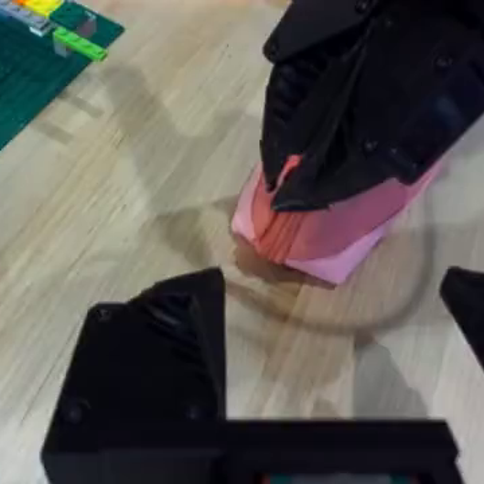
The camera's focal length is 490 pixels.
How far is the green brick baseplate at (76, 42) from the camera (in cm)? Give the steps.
Real span ≈ 3.3 cm
Endpoints: (54, 31), (104, 58)
Apparent span = sqrt((104 - 54)^2 + (58 - 31)^2) = 57 px
Distance from the camera = focal length * real span / apparent span = 490 * 3.3 / 57 = 28.4 cm
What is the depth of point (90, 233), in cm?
28.4
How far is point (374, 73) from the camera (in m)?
0.179
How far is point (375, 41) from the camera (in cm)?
18.0
